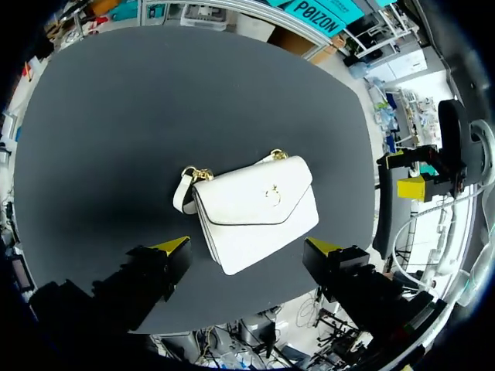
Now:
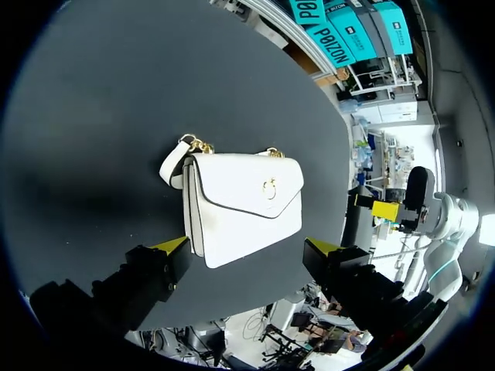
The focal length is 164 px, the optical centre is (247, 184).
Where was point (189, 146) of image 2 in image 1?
[192, 177]
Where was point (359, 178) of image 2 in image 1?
[388, 141]
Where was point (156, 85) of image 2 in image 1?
[149, 129]
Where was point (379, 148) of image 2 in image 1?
[400, 106]
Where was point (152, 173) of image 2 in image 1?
[168, 203]
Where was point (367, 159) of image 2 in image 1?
[392, 120]
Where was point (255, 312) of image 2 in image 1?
[306, 299]
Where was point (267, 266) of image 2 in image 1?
[294, 259]
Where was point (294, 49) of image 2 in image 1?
[282, 30]
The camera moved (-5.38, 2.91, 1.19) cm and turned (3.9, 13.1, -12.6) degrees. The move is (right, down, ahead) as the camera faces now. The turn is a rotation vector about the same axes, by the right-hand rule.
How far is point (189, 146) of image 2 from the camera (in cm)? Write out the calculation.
Match in image 1: (192, 177)
Lens distortion: small
With the camera's turn undone = (192, 177) rotated by (-3.9, -13.1, 12.6) degrees = (149, 170)
Parallax in x = 149 − 189 = -40 px
Pixels from centre = 149 − 247 = -98 px
Depth = (focal length × move right − pixels from centre × move ahead) / parallax = (164 × (-5.38) − (-98) × 1.19) / (-40) = (-882.32 − (-116.62)) / (-40) = -765.7 / (-40) = 19.1 cm
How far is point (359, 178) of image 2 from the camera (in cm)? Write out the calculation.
Match in image 1: (388, 141)
Lens distortion: too large to triangulate
Depth ≈ 346.8 cm
